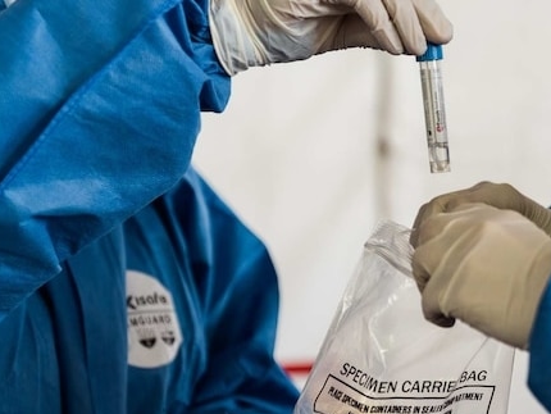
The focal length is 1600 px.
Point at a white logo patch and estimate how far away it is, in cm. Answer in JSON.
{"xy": [150, 322], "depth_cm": 146.6}
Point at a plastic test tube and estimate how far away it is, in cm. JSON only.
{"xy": [435, 108], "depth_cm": 119.4}
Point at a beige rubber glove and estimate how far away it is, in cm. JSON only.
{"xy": [506, 203], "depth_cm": 111.1}
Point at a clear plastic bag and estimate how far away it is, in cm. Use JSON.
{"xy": [395, 408], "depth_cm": 112.6}
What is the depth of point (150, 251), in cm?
149.3
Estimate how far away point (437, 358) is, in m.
1.145
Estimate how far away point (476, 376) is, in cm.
114.2
